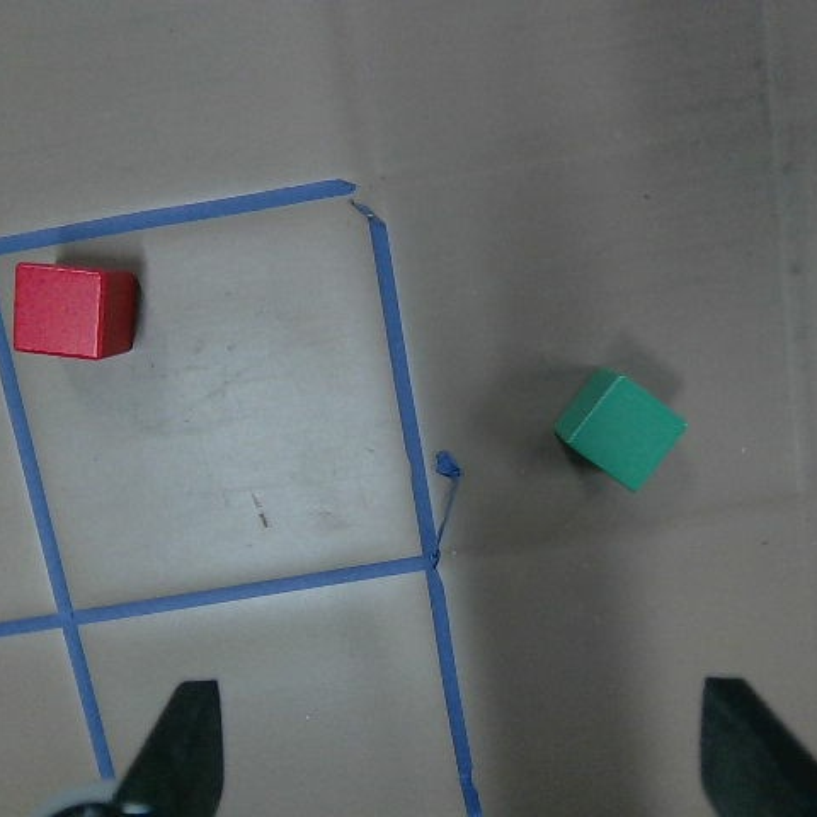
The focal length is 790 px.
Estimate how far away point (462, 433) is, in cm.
49.1
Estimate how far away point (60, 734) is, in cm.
52.5
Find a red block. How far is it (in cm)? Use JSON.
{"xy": [74, 314], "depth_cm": 43.1}
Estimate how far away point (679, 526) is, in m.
0.50
